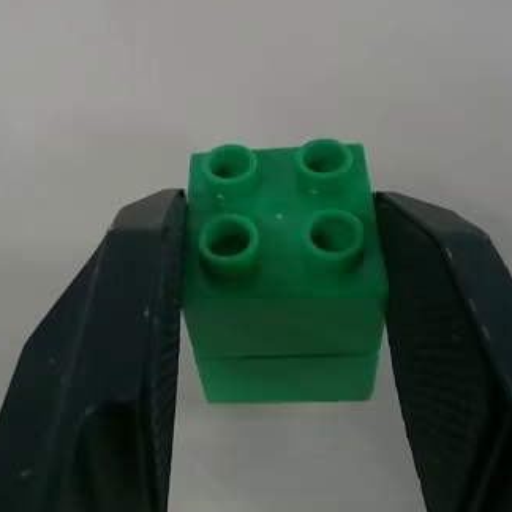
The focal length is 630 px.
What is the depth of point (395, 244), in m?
0.088
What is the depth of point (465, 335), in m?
0.065
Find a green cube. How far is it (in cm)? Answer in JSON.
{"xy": [285, 269], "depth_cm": 9.2}
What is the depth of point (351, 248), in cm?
8.8
